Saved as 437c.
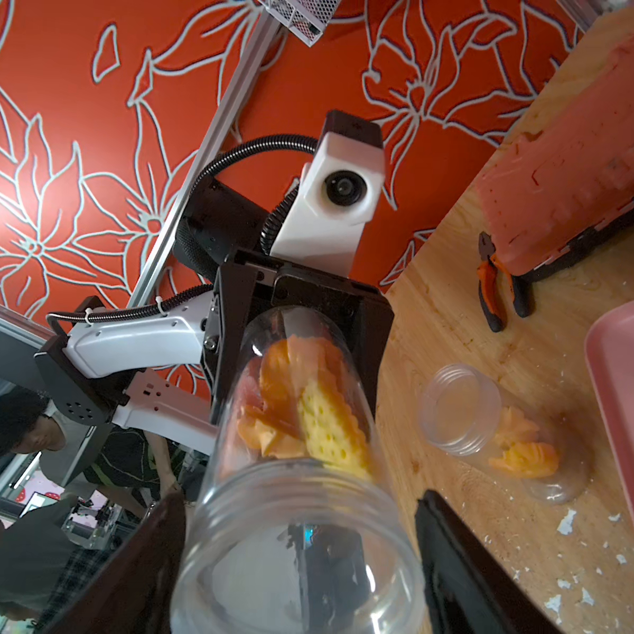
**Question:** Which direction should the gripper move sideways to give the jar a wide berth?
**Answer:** left

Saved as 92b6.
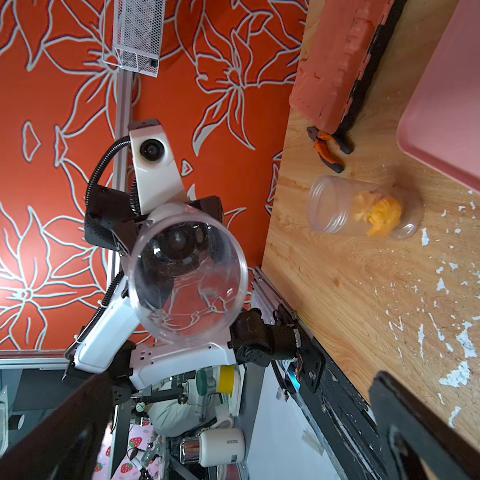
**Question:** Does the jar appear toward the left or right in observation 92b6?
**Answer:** right

